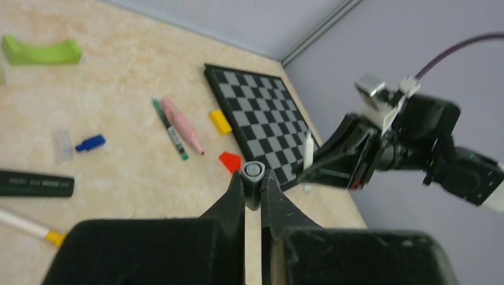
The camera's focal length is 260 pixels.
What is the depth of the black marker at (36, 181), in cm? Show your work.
Actual size ≈ 2.3 cm
Edges: (36, 196), (37, 173)
Size in the image = √((37 − 36)² + (196 − 173)²) = 23 px
Depth = focal length × actual size / size in the image = 260 × 2.3 / 23 = 26.0 cm
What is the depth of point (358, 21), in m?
0.804
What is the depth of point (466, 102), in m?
0.654
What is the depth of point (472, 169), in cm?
33.9
